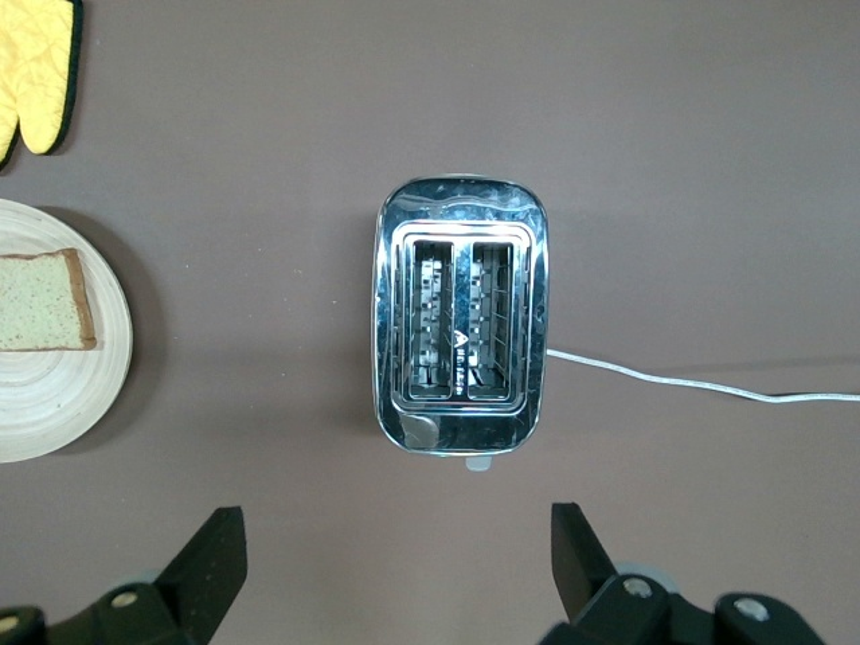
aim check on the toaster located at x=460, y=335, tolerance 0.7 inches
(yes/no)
No
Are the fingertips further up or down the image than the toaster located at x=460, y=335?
Down
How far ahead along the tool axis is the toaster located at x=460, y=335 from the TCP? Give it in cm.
30.3 centimeters
